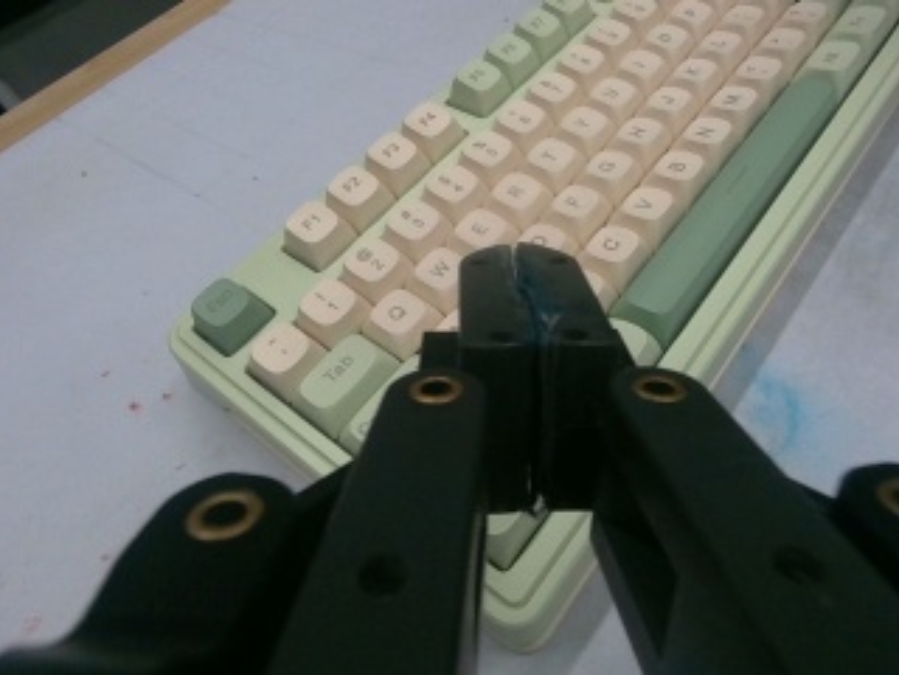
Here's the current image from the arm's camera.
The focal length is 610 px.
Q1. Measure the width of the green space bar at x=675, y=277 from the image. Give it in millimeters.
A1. 16 mm.

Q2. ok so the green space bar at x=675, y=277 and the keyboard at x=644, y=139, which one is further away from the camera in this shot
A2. The keyboard.

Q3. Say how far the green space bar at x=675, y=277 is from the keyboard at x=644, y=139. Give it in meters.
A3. 0.058 m.

